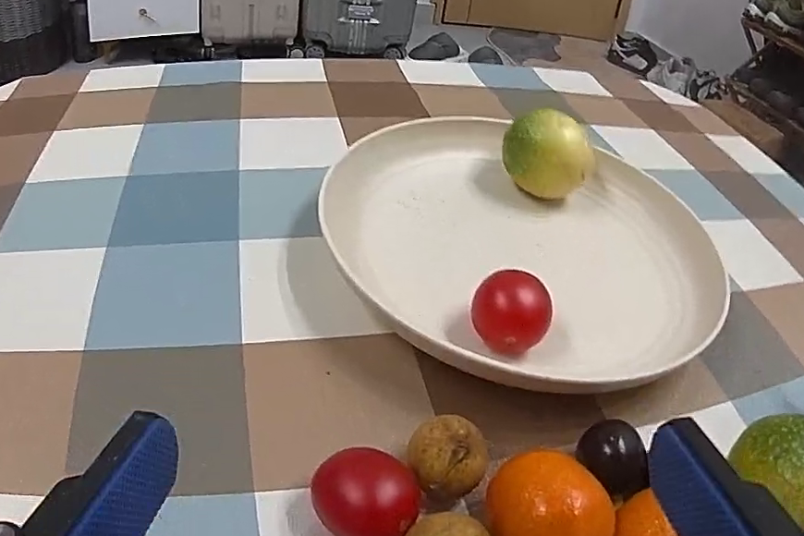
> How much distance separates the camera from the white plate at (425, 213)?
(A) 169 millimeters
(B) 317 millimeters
B
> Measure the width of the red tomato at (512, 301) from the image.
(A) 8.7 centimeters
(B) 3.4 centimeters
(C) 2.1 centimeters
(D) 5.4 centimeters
B
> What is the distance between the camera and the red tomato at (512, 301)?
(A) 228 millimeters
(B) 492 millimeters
A
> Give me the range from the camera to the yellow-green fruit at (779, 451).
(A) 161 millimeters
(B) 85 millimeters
A
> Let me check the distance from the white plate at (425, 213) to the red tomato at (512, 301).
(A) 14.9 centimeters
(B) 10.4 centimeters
B
